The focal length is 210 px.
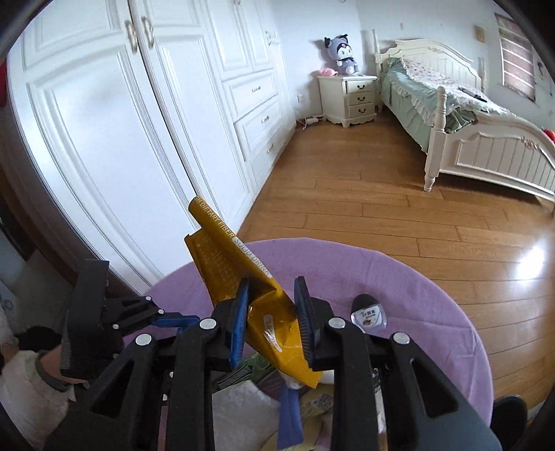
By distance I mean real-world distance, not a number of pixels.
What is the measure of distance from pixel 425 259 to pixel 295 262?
0.886 metres

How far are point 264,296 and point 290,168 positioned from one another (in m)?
1.621

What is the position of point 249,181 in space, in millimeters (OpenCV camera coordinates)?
(-138, -303, 1264)

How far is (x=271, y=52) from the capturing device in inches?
53.22

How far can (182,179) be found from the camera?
739 millimetres

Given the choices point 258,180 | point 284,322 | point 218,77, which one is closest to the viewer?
point 284,322

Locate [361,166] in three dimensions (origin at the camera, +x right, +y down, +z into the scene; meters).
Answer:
(0.685, -0.502, 1.485)

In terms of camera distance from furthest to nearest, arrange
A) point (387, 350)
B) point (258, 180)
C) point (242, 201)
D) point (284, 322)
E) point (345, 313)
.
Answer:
point (258, 180) > point (242, 201) > point (345, 313) > point (284, 322) > point (387, 350)

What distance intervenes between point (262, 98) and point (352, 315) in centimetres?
151.3

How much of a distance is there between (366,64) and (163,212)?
3152 millimetres

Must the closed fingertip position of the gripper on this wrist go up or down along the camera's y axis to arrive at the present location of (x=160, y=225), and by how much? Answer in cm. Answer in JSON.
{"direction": "up", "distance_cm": 6.0}

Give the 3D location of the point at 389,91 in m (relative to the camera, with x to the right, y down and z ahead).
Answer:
(1.380, -1.644, 1.814)

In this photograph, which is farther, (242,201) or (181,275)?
(242,201)

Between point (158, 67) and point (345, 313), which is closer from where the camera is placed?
point (345, 313)

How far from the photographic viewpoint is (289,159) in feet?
5.773

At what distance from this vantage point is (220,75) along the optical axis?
81.9cm

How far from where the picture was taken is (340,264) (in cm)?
27.3

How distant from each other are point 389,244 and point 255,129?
41.42 inches

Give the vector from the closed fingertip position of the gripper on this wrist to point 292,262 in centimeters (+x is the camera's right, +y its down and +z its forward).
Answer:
(2.8, 0.5, 16.3)

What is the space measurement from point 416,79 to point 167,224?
2.777 metres

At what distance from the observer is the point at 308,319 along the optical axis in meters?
0.083

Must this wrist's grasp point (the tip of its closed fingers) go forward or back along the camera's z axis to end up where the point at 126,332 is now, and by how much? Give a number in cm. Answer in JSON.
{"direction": "forward", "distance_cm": 3.3}

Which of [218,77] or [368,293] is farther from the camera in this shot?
[218,77]

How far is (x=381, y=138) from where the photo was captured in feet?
5.936

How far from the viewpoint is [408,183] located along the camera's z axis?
124.6cm

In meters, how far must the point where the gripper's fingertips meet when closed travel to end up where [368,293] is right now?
0.164

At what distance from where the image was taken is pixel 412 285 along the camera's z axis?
22.3 centimetres
